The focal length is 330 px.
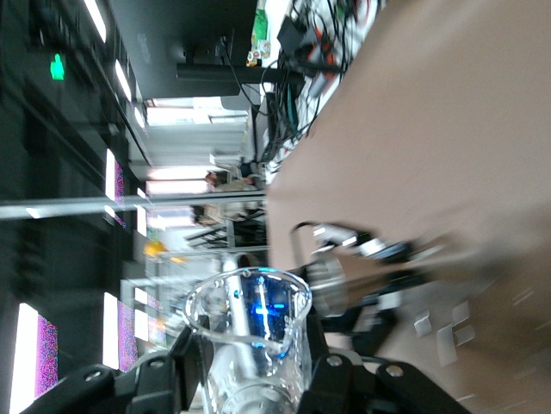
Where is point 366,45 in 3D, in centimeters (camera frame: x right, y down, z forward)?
(14.1, -25.9, 52.6)

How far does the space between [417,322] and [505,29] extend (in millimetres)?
341

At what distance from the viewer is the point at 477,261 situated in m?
0.335

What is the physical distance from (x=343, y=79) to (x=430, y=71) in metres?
0.259

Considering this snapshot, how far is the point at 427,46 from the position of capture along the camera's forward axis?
38.8cm

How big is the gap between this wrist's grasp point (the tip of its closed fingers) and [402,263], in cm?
20.3

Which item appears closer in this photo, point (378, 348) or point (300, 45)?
point (378, 348)

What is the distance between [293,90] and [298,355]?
2.882 ft

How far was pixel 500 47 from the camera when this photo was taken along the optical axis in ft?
0.970

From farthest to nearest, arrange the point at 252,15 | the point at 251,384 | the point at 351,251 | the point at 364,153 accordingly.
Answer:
the point at 252,15, the point at 364,153, the point at 351,251, the point at 251,384

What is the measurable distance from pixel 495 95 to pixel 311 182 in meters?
0.554

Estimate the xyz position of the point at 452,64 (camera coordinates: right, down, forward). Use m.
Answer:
(0.187, -0.154, 0.353)

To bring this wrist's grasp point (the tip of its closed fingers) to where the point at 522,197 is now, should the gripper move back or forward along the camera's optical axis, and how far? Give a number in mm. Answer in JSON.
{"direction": "forward", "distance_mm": 120}

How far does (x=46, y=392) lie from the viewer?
10.0 cm

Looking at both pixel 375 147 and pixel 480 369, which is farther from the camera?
pixel 375 147

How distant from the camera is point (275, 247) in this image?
1298 mm

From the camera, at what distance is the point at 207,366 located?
13.1 cm

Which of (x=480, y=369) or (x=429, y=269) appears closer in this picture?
(x=480, y=369)

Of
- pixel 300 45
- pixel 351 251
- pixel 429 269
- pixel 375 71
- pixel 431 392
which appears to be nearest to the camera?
pixel 431 392

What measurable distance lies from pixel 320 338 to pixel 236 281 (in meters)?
0.048

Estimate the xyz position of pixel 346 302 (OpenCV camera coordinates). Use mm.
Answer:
(52, 71, 251)

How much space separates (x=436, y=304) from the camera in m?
0.397

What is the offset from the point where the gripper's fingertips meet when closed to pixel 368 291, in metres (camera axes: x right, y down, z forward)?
(0.085, 0.008, 0.107)

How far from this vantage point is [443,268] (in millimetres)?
383

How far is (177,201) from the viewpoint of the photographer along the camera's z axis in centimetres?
137.3

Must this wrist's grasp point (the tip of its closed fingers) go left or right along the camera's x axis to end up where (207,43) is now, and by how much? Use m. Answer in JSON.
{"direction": "left", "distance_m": 0.167}
